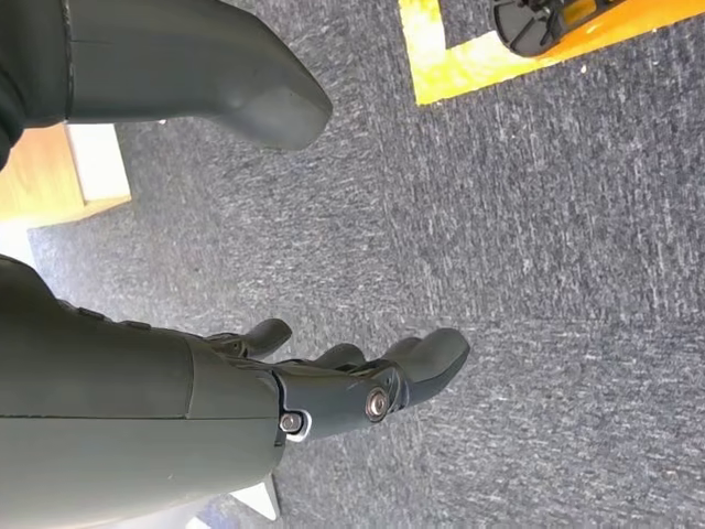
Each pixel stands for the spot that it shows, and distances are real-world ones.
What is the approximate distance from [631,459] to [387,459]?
0.389 meters

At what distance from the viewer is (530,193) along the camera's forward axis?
0.542 meters

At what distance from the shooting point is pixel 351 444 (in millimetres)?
860

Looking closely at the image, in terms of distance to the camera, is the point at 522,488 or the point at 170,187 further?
the point at 170,187

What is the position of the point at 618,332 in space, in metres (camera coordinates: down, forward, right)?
(0.072, 0.514, 0.283)

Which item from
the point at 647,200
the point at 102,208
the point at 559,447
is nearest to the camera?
the point at 647,200

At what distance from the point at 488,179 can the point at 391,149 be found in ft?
0.488

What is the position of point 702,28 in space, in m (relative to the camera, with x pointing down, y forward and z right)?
(-0.200, 0.412, 0.295)

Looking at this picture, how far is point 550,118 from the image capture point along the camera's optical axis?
510 millimetres

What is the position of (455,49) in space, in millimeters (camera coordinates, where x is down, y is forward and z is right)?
(-251, 559, 119)

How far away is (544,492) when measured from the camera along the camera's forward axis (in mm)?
615

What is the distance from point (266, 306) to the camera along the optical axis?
0.953 metres

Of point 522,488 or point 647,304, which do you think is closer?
point 647,304

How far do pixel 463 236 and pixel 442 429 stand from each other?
29.8cm

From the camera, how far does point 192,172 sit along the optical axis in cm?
103.1

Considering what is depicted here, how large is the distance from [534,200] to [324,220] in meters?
0.348

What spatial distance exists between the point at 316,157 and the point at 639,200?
1.496ft

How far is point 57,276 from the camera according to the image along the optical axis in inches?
78.52

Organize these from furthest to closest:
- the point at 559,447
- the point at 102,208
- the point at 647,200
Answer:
the point at 102,208
the point at 559,447
the point at 647,200

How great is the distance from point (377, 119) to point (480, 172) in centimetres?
17.2

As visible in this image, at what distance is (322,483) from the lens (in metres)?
0.949

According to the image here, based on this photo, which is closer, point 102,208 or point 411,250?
point 411,250

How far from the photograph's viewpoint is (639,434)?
0.522 m
